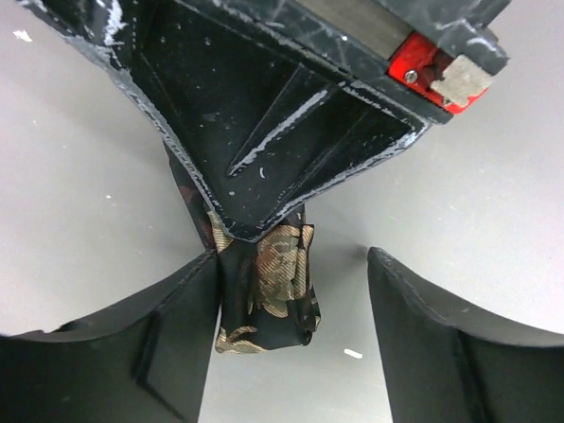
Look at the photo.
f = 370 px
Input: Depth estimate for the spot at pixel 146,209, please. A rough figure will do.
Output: 0.15 metres
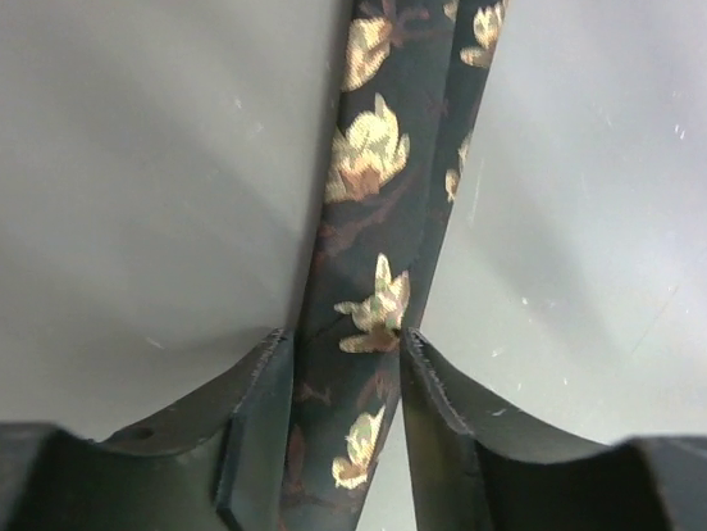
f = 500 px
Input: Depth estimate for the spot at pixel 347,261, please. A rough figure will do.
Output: 0.15 metres
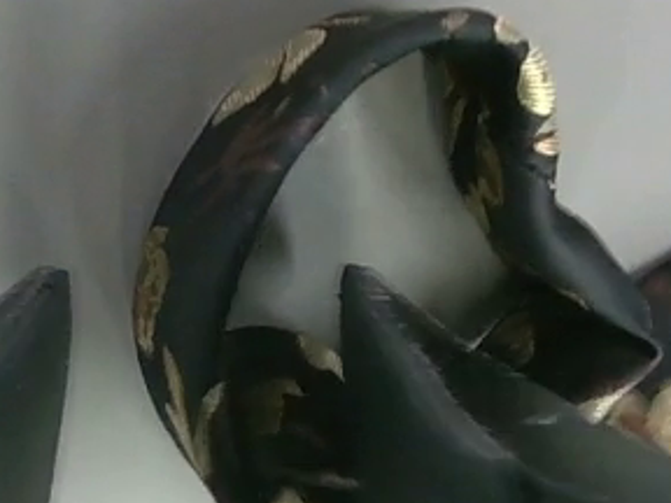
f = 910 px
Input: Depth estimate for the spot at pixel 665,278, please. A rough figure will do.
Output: 0.19 metres
